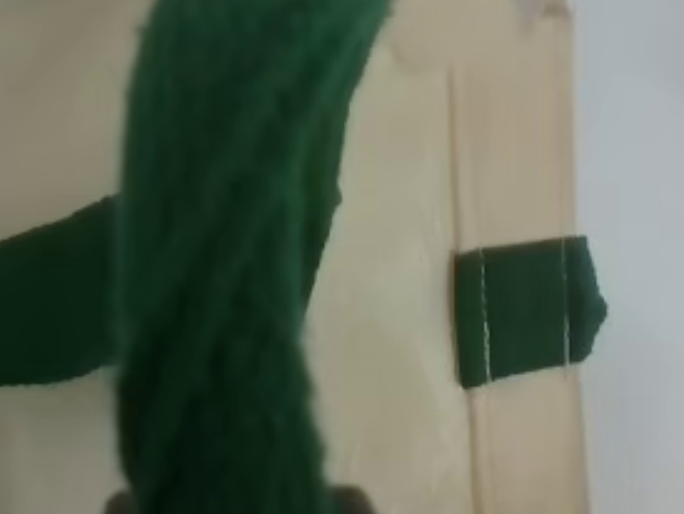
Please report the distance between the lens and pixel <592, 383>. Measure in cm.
approximately 45.2 centimetres
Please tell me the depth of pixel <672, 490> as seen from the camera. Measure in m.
approximately 0.452 metres
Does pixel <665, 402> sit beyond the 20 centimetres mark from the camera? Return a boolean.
true
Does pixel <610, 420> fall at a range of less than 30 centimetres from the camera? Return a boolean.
false
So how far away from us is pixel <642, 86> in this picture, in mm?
approximately 479 millimetres
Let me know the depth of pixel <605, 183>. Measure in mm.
approximately 468 millimetres
